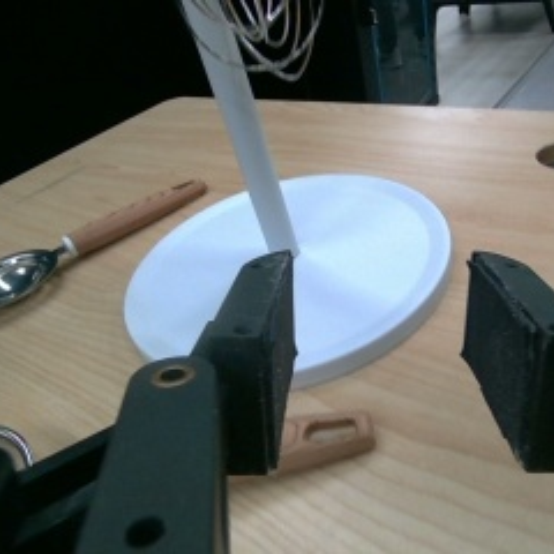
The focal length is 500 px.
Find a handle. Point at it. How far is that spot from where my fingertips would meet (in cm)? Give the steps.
Where the fingertips would meet: pixel (391, 305), depth ~ 11.2 cm
Handle: pixel (107, 229), depth ~ 38.8 cm
Forward = object depth - fingertip depth = 38.8 - 11.2 = 27.6 cm
Right of the fingertips ~ -19.8 cm
Down from the fingertips ~ -4.3 cm
Total distance = sqrt(forward**2 + right**2 + down**2) = sqrt(27.6**2 + (-19.8)**2 + (-4.3)**2) = 34.2 cm
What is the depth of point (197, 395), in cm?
6.6
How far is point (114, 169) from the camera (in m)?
0.527
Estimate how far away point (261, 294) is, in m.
0.087
